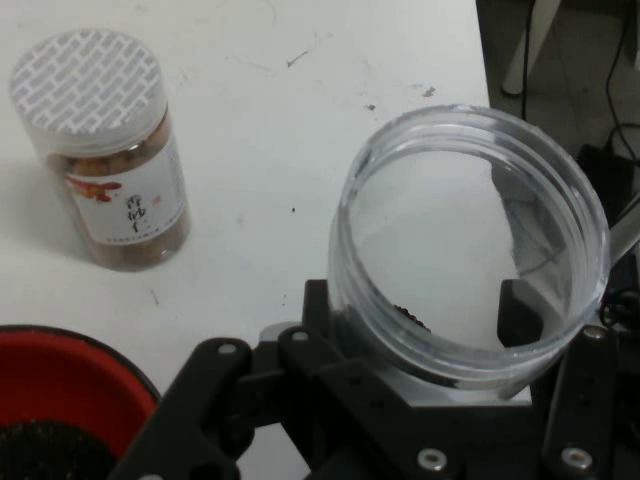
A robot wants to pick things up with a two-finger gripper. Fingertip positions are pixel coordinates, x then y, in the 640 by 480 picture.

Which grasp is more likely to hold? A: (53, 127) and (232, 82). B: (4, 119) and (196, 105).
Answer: B

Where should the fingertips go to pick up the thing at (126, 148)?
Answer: [[7, 150], [190, 104]]

